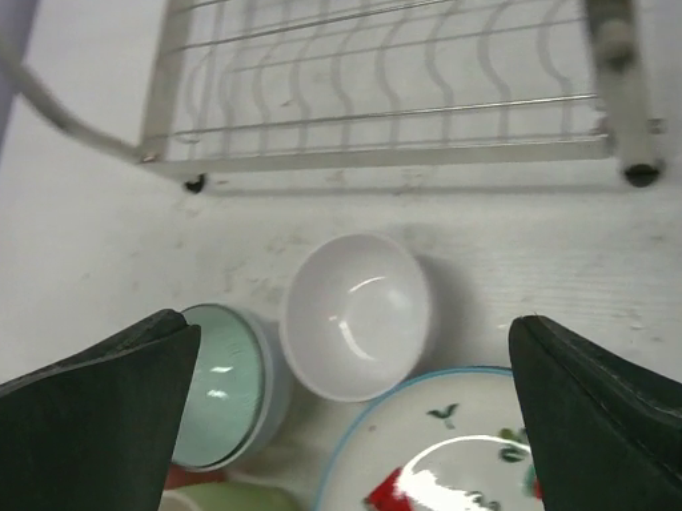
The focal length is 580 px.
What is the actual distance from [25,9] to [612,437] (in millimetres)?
925

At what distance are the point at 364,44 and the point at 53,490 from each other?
0.45 m

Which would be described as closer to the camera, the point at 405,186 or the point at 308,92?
the point at 405,186

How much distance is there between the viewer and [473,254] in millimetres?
395

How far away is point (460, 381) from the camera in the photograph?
0.32 meters

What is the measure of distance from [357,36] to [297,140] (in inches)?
3.98

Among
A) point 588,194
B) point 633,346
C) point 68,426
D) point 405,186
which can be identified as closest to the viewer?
point 68,426

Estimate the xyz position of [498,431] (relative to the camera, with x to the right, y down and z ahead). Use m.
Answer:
(0.085, 0.094, 0.306)

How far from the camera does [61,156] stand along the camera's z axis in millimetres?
676

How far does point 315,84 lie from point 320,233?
134mm

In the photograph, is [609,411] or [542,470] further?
[542,470]

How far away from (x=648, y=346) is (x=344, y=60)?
322mm

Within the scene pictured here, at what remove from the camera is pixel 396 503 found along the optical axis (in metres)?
0.33

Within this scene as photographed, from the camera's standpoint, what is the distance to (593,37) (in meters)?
0.23

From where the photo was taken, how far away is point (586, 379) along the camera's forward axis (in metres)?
0.10

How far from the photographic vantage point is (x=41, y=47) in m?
0.75

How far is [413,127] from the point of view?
0.44 meters

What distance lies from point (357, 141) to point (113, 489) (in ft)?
1.27

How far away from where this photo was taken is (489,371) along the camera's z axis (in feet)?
1.00

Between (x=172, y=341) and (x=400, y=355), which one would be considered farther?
(x=400, y=355)

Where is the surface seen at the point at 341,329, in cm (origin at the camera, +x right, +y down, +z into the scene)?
(0.1, 5.5, 43.2)

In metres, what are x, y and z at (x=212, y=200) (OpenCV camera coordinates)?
(-0.117, -0.051, 0.535)

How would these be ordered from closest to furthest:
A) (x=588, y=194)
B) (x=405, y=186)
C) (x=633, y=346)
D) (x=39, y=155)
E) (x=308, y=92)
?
1. (x=633, y=346)
2. (x=588, y=194)
3. (x=405, y=186)
4. (x=308, y=92)
5. (x=39, y=155)
